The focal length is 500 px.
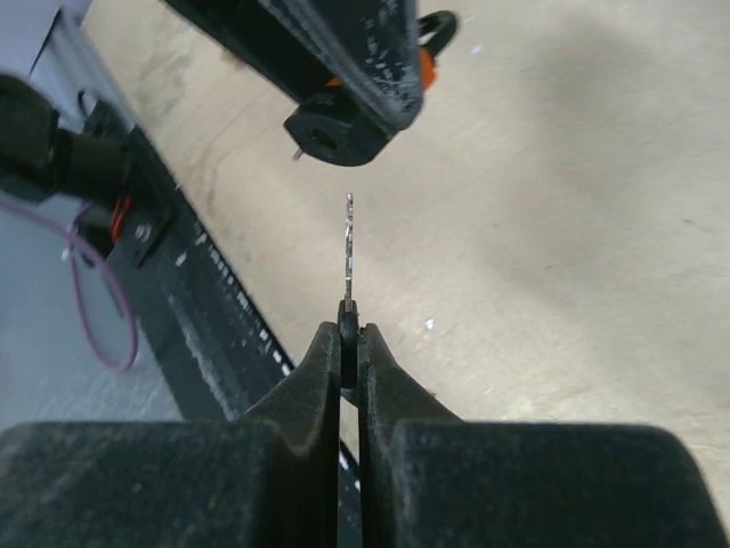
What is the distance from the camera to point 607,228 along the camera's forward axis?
0.25 metres

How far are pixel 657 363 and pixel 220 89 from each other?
1.258ft

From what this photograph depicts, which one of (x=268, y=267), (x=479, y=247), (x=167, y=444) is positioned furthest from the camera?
(x=268, y=267)

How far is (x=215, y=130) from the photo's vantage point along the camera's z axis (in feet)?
1.40

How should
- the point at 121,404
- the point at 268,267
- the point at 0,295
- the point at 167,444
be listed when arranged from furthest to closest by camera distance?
the point at 0,295
the point at 121,404
the point at 268,267
the point at 167,444

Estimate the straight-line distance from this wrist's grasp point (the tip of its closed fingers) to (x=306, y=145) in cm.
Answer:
7.8

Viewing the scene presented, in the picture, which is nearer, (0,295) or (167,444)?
(167,444)

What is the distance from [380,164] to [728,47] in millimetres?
186

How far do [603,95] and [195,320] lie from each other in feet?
1.08

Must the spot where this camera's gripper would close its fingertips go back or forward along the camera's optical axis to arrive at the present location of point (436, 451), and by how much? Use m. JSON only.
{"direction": "back", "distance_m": 0.116}

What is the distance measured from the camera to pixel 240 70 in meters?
0.41

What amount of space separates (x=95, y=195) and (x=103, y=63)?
0.641 ft

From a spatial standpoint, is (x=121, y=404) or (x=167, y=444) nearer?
(x=167, y=444)

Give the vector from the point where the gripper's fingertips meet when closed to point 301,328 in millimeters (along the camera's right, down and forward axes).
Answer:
(-40, 21, 199)

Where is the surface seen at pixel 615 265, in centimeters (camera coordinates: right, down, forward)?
(12.2, -0.4, 24.3)

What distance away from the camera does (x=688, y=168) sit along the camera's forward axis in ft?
0.76

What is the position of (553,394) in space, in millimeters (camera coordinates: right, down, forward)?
(96, 61, 252)

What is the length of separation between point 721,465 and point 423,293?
6.39 inches

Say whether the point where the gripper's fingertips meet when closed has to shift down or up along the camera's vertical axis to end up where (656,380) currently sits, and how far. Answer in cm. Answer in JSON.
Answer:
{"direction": "down", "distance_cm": 3.1}

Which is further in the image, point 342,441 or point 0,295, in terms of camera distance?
point 0,295

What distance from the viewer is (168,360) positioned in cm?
41.5

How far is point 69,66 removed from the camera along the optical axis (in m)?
0.59

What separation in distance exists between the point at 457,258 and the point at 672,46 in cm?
14.6

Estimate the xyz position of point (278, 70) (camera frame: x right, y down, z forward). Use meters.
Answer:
(-0.032, -0.075, 0.182)

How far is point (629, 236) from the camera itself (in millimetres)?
240

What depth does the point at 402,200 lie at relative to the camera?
0.31 meters

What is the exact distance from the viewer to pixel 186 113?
1.480 ft
